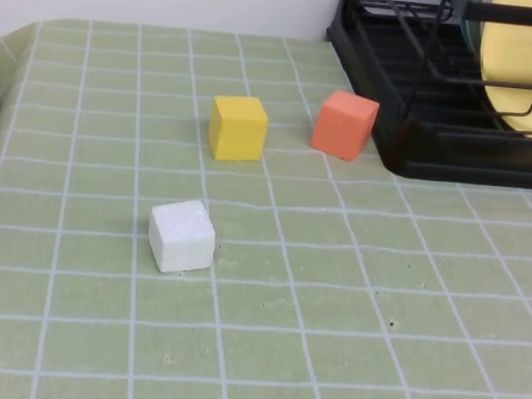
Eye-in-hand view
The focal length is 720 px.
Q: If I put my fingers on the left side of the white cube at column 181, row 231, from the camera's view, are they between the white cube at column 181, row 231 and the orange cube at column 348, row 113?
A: no
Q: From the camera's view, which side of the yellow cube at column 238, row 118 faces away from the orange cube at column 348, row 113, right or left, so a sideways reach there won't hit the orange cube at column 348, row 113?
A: left
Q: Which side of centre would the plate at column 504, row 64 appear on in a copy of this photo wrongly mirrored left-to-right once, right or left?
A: left
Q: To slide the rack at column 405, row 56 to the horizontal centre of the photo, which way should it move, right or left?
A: left
